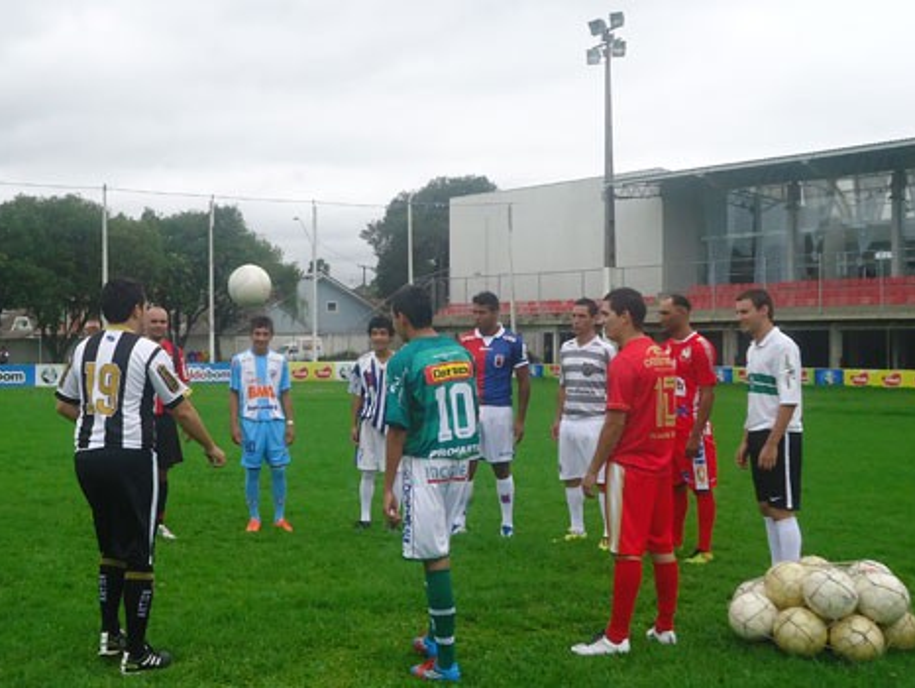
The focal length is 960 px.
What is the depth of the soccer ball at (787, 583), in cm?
625.8
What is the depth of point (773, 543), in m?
7.475
